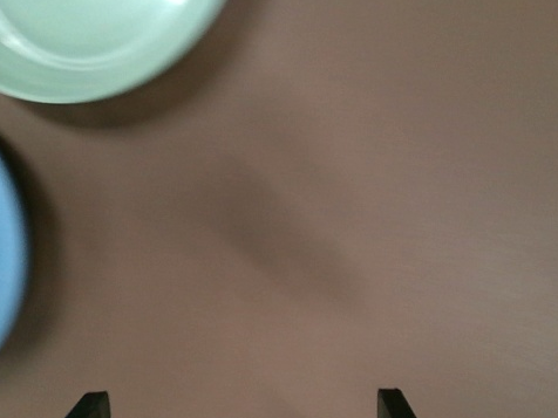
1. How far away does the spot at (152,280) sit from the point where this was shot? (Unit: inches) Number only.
10.6
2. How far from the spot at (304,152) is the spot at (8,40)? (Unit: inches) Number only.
6.9
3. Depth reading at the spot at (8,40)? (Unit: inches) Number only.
9.9
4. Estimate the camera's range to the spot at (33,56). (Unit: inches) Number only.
10.0
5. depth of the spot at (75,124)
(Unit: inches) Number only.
10.4
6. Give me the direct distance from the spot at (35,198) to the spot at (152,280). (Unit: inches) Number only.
3.4
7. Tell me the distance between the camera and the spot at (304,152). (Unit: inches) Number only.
10.0
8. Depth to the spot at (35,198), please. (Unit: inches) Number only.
10.7
